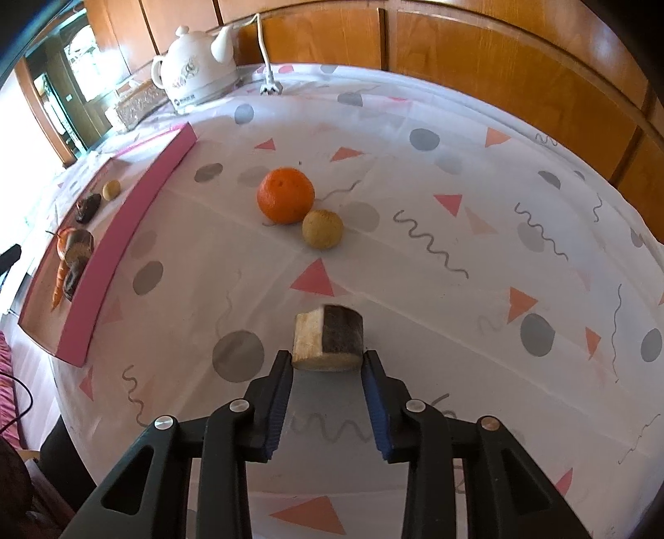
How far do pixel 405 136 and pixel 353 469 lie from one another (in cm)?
27.3

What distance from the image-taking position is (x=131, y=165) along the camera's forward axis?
271 millimetres

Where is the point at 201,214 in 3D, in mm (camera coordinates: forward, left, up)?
(187, 102, 61)

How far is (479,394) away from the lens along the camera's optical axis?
4.45 inches

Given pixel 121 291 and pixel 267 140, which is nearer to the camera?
pixel 121 291

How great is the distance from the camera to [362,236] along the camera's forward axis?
0.167 meters

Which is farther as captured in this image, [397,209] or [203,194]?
[203,194]

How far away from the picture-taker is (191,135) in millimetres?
244

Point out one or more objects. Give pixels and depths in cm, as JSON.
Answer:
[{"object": "cut chunk", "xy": [328, 342], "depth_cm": 10.7}, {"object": "orange", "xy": [285, 195], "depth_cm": 15.2}, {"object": "patterned worktop", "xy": [457, 174], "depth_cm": 19.1}, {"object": "small tan round fruit", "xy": [323, 229], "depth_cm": 14.8}]

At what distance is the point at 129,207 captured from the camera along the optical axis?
0.174 meters

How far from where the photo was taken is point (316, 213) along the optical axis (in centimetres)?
15.0

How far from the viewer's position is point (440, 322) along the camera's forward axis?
13.5cm

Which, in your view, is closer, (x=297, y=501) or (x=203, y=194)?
(x=297, y=501)

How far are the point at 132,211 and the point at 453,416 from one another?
29.2cm

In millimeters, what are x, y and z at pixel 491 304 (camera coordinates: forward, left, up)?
(136, -104, -10)

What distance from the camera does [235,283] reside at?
155 mm

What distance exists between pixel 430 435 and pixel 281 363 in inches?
2.64

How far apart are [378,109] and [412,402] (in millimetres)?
269
